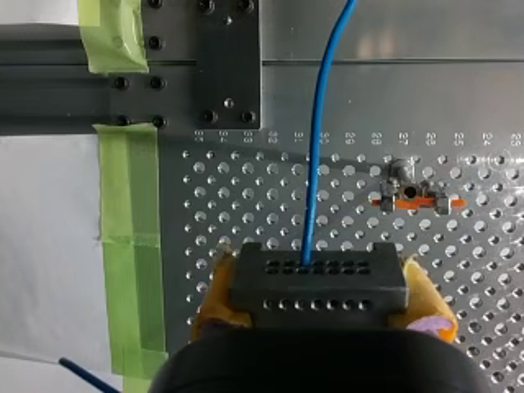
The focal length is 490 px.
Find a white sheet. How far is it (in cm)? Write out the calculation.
Location: (27, 246)
Opposite edges: (35, 136), (35, 354)
Apparent size = 354 − 136 = 218 px
True size ≈ 19.4 cm
Depth = focal length × true size ÷ apparent size = 490 × 19.4 ÷ 218 = 43.6 cm
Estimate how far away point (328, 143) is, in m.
0.377
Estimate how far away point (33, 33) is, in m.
0.397
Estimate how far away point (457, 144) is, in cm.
36.5
